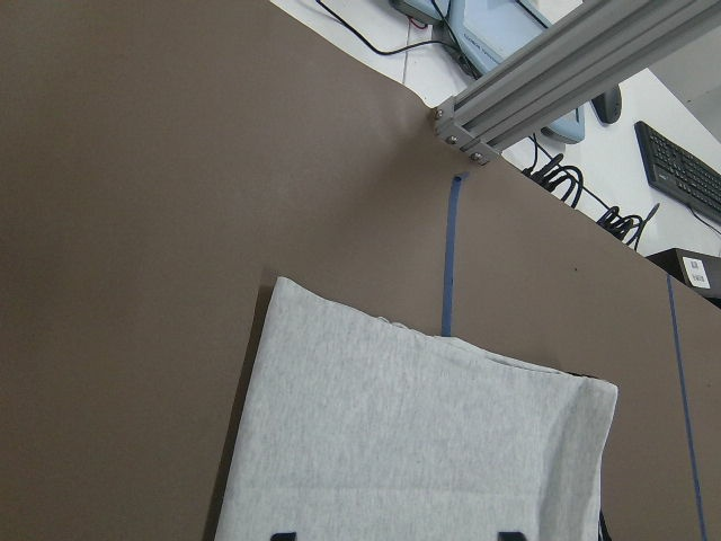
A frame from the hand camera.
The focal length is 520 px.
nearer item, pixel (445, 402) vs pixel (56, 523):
pixel (56, 523)
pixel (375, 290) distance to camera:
15.0 in
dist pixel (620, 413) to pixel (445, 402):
9.9 in
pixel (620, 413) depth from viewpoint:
20.9 in
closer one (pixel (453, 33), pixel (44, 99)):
pixel (44, 99)
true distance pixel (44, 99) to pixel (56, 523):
8.3 in
